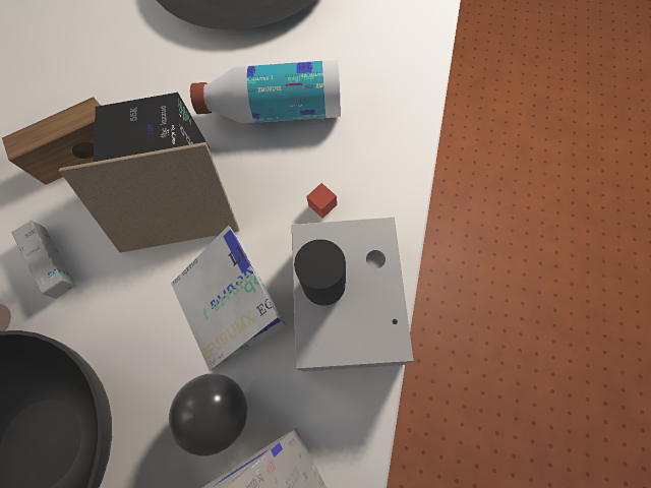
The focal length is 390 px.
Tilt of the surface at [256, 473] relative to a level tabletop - 90°
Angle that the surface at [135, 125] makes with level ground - 0°
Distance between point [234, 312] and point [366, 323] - 4.3 inches
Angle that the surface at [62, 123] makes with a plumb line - 90°
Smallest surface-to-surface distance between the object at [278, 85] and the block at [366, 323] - 5.1 inches
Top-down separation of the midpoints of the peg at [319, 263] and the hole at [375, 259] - 1.7 inches
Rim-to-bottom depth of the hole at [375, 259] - 0.3 inches
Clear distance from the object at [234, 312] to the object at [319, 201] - 2.9 inches
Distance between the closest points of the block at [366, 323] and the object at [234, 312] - 0.5 inches
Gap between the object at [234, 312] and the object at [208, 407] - 0.6 inches
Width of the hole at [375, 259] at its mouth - 0.6 inches
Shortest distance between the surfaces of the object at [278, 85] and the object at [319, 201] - 3.0 inches
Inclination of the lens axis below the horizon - 70°
